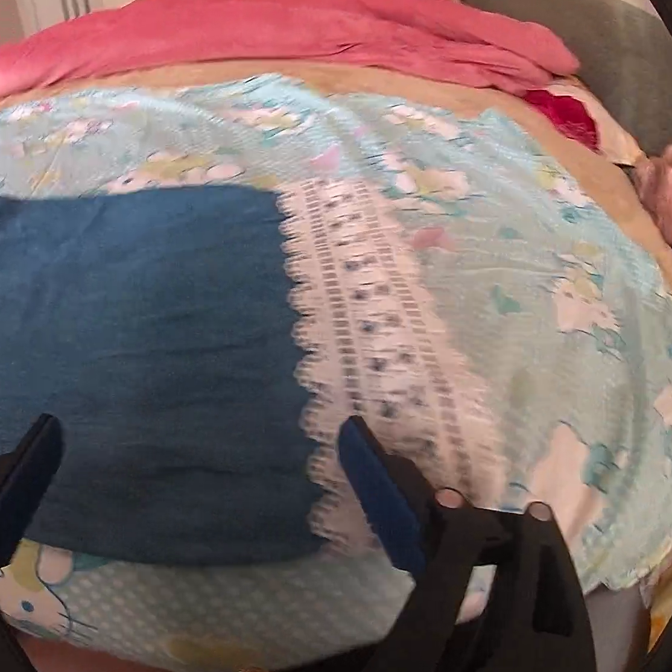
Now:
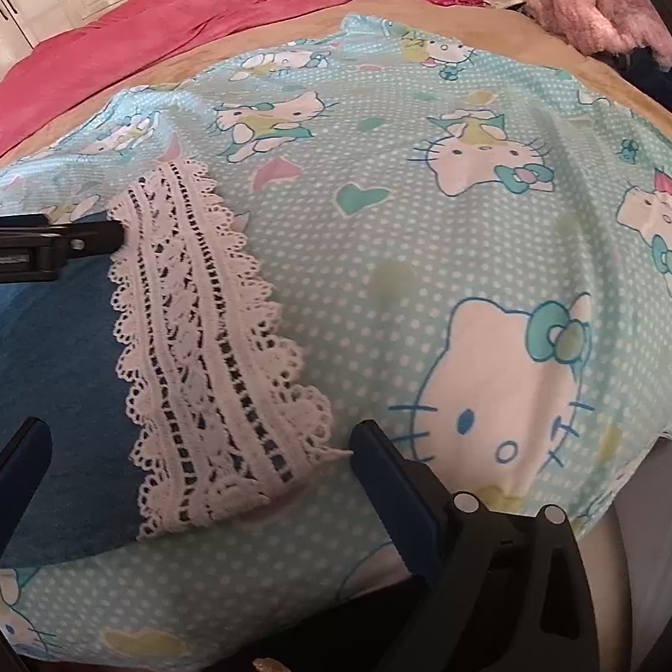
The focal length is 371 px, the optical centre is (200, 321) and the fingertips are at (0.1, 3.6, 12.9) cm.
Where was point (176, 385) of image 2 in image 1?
[372, 417]
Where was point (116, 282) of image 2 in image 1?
[294, 278]
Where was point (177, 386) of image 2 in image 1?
[373, 418]
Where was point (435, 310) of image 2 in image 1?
[544, 422]
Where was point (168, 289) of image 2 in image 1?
[366, 315]
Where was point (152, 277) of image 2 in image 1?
[343, 294]
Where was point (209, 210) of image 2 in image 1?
[397, 252]
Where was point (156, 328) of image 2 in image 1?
[357, 350]
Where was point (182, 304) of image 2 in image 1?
[390, 339]
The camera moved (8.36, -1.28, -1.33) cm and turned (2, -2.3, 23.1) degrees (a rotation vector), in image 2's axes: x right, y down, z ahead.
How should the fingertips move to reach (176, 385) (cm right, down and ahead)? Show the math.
Match in image 1: (372, 417)
Lens distortion: too large to triangulate
Depth by eye ~ 12.8 cm
Right of the camera = (x - centre x) * depth / focal length = (176 - 200) * 12.8 / 371 = -0.8 cm
Down from the camera = (y - centre y) * depth / focal length = (385 - 321) * 12.8 / 371 = 2.2 cm
Offset = (right, down, depth) - fingertips = (-0.8, 2.2, 12.8) - (0.1, 3.6, 12.9) = (-0.9, -1.4, -0.1) cm
Between the fingers? maybe
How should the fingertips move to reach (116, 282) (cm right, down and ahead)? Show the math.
Match in image 1: (294, 278)
Lens distortion: small
Without the rotation = (294, 278) rotated by (-2, 2.3, -23.1) degrees = (287, 254)
Shift in x = 287 - 116 = 171 px
Pixels from centre = 287 - 200 = 87 px
Depth = (focal length * move right - pixels from centre * move ahead) / shift = (371 * 8.36 - 87 * (-1.33)) / 171 = (3101.56 - (-115.71)) / 171 = 3217.27 / 171 = 18.8 cm
Right of the camera = (x - centre x) * depth / focal length = (116 - 200) * 18.8 / 371 = -4.3 cm
Down from the camera = (y - centre y) * depth / focal length = (282 - 321) * 18.8 / 371 = -2.0 cm
Offset = (right, down, depth) - fingertips = (-4.3, -2.0, 18.8) - (0.1, 3.6, 12.9) = (-4.4, -5.6, 5.9) cm
Between the fingers? no
